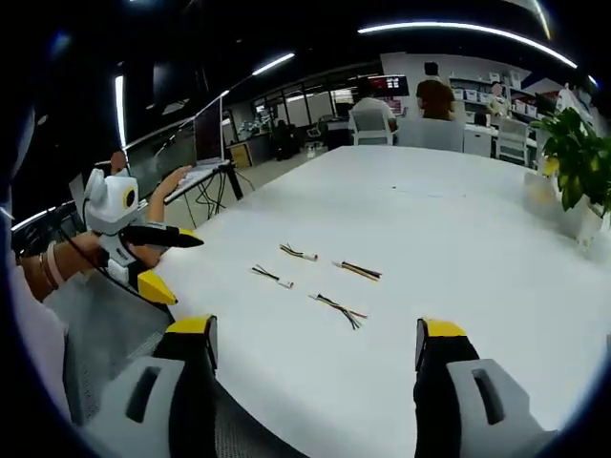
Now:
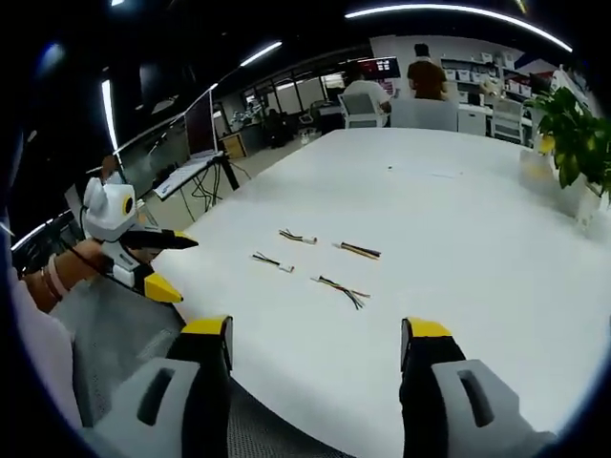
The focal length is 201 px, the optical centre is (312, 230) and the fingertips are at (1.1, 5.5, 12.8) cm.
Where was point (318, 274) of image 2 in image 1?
[317, 291]
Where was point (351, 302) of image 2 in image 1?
[348, 323]
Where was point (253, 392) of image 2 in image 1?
[246, 408]
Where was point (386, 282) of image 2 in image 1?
[385, 302]
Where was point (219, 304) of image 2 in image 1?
[209, 308]
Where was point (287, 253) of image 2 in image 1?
[287, 268]
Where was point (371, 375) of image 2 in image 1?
[365, 394]
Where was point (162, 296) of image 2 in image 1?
[157, 296]
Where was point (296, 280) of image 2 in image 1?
[294, 296]
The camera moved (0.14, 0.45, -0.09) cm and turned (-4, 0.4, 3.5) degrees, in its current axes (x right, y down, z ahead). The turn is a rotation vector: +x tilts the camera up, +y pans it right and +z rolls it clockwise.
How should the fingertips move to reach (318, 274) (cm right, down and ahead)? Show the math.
Match in image 1: (317, 291)
Lens distortion: small
Without the rotation = (317, 291) rotated by (4, -0.4, -3.5) degrees = (319, 276)
Parallax in y = 276 - 274 = 2 px, too small to triangulate
Depth by eye ~ 29.8 cm
Right of the camera = (x - centre x) * depth / focal length = (318 - 312) * 29.8 / 201 = 0.9 cm
Down from the camera = (y - centre y) * depth / focal length = (274 - 230) * 29.8 / 201 = 6.5 cm
Offset = (right, down, depth) - fingertips = (0.9, 6.5, 29.8) - (1.1, 5.5, 12.8) = (-0.2, 1.0, 17.0) cm
Between the fingers? no
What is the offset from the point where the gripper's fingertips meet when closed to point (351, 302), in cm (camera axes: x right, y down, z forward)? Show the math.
Match in image 1: (348, 323)
Lens distortion: small
Without the rotation = (348, 323) rotated by (4, -0.4, -3.5) degrees = (351, 304)
Parallax in y = 304 - 302 = 2 px, too small to triangulate
Depth by eye ~ 24.5 cm
Right of the camera ~ 5.1 cm
Down from the camera ~ 9.4 cm
Offset = (right, down, depth) - fingertips = (5.1, 9.4, 24.5) - (1.1, 5.5, 12.8) = (4.0, 3.9, 11.7) cm
Between the fingers? no
